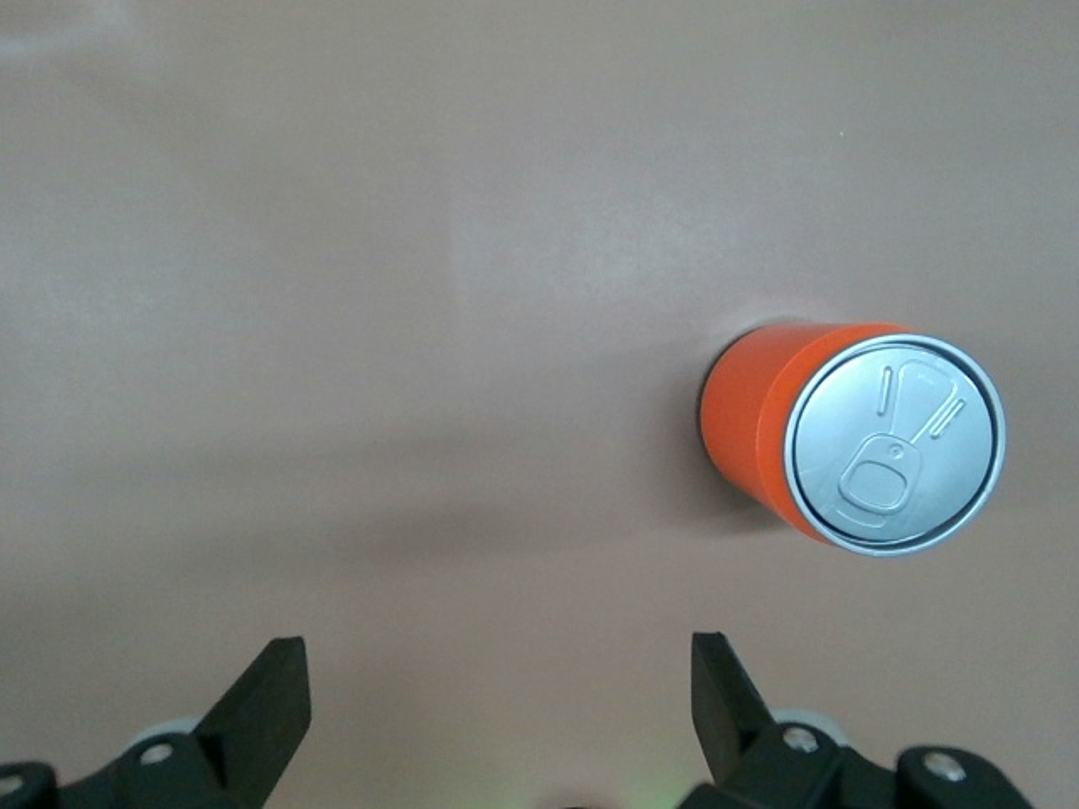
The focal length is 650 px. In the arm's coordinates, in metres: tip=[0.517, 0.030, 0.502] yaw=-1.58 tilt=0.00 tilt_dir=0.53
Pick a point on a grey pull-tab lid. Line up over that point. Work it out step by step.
Grey pull-tab lid: at (897, 425)
Spot straight below the gripper: (529, 410)
Error right in the picture ≈ 0.269 m
Error up in the picture ≈ 0.008 m, after correcting for the viewing angle (in raw pixels, the point is below the landing spot)
Picture right, in the arm's axes = (cos(yaw), sin(yaw)) = (cos(-1.58), sin(-1.58)) = (-0.009, -1.000)
Picture up, in the arm's axes = (-sin(yaw), cos(yaw)) = (1.000, -0.009)
Move = error right · picture right + error up · picture up = 0.269 · (-0.009, -1.000) + 0.008 · (1.000, -0.009) = (0.006, -0.269) m
Goal = tip + move = (0.517, 0.030) + (0.006, -0.269) = (0.523, -0.239) m
Distance to move = √(0.006² + (-0.269)²) = 0.269 m
Lined up before moving (within 0.02 m)? 0.269 ≥ 0.02, so no
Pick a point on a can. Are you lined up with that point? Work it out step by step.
Can: at (860, 428)
Spot straight below the gripper: (529, 410)
Error right in the picture ≈ 0.242 m
Error up in the picture ≈ 0.006 m, after correcting for the viewing angle (in raw pixels, the point is below the landing spot)
Picture right, in the arm's axes = (cos(yaw), sin(yaw)) = (cos(-1.58), sin(-1.58)) = (-0.009, -1.000)
Picture up, in the arm's axes = (-sin(yaw), cos(yaw)) = (1.000, -0.009)
Move = error right · picture right + error up · picture up = 0.242 · (-0.009, -1.000) + 0.006 · (1.000, -0.009) = (0.004, -0.242) m
Goal = tip + move = (0.517, 0.030) + (0.004, -0.242) = (0.521, -0.212) m
Distance to move = √(0.004² + (-0.242)²) = 0.242 m
Lined up (within 0.02 m)? 0.242 ≥ 0.02, so no
